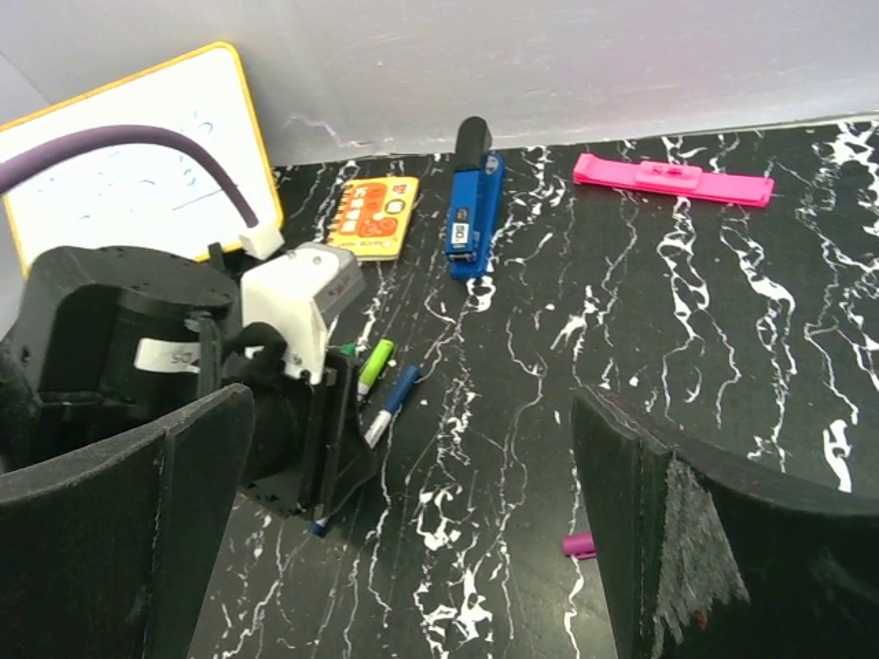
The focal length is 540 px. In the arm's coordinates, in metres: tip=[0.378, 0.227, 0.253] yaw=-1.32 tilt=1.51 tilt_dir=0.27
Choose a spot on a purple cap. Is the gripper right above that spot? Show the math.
Purple cap: at (578, 545)
Spot straight below the gripper: (539, 572)
Gap right in the picture ≈ 0.026 m
Gap up in the picture ≈ 0.012 m
Picture right, in the arm's axes = (cos(yaw), sin(yaw)) = (cos(-1.32), sin(-1.32)) = (0.248, -0.969)
Picture up, in the arm's axes = (-sin(yaw), cos(yaw)) = (0.969, 0.248)
Move = gap right · picture right + gap up · picture up = 0.026 · (0.248, -0.969) + 0.012 · (0.969, 0.248) = (0.018, -0.022) m
Target = tip + move = (0.378, 0.227) + (0.018, -0.022) = (0.396, 0.205) m
Length of the move = √(0.018² + (-0.022)²) = 0.028 m
Lined up (within 0.02 m)? 0.028 ≥ 0.02, so no
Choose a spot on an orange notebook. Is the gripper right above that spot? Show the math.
Orange notebook: at (374, 213)
Spot straight below the gripper: (539, 572)
Gap right in the picture ≈ -0.120 m
Gap up in the picture ≈ 0.339 m
Picture right, in the arm's axes = (cos(yaw), sin(yaw)) = (cos(-1.32), sin(-1.32)) = (0.248, -0.969)
Picture up, in the arm's axes = (-sin(yaw), cos(yaw)) = (0.969, 0.248)
Move = gap right · picture right + gap up · picture up = -0.120 · (0.248, -0.969) + 0.339 · (0.969, 0.248) = (0.299, 0.200) m
Target = tip + move = (0.378, 0.227) + (0.299, 0.200) = (0.677, 0.427) m
Length of the move = √(0.299² + 0.200²) = 0.360 m
Lined up (within 0.02 m)? 0.360 ≥ 0.02, so no
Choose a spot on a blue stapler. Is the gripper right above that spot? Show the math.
Blue stapler: at (477, 184)
Spot straight below the gripper: (539, 572)
Gap right in the picture ≈ -0.008 m
Gap up in the picture ≈ 0.306 m
Picture right, in the arm's axes = (cos(yaw), sin(yaw)) = (cos(-1.32), sin(-1.32)) = (0.248, -0.969)
Picture up, in the arm's axes = (-sin(yaw), cos(yaw)) = (0.969, 0.248)
Move = gap right · picture right + gap up · picture up = -0.008 · (0.248, -0.969) + 0.306 · (0.969, 0.248) = (0.295, 0.084) m
Target = tip + move = (0.378, 0.227) + (0.295, 0.084) = (0.673, 0.311) m
Length of the move = √(0.295² + 0.084²) = 0.307 m
Lined up (within 0.02 m)? 0.307 ≥ 0.02, so no
